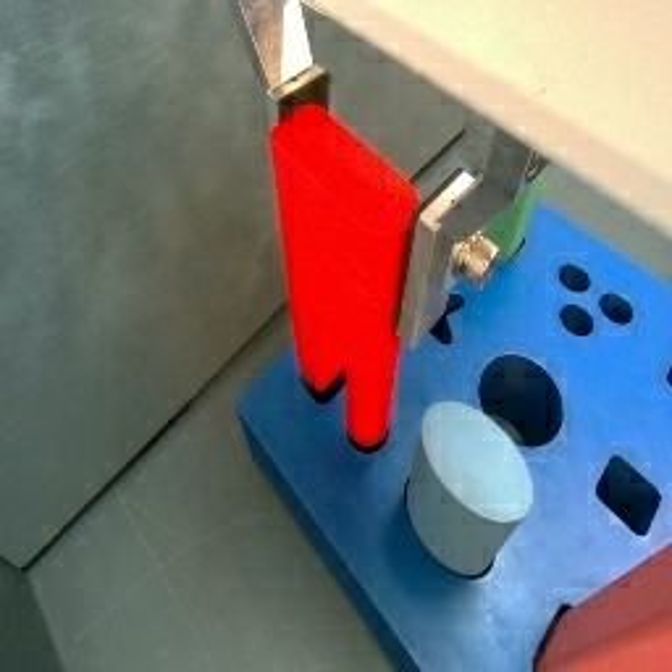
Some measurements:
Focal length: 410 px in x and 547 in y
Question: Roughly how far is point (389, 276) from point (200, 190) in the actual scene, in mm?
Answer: The straight-line distance between point (389, 276) and point (200, 190) is 204 millimeters.

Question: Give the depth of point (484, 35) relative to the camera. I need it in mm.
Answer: The range from the camera to point (484, 35) is 63 millimeters.

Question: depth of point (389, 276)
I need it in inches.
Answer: Point (389, 276) appears at a camera distance of 4.5 inches.

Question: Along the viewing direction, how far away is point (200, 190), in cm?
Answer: The range from the camera to point (200, 190) is 27.9 centimeters.

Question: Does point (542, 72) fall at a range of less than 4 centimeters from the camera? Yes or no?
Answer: no

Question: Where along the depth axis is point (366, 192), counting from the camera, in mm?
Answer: Looking through the camera, point (366, 192) is about 113 millimeters away.

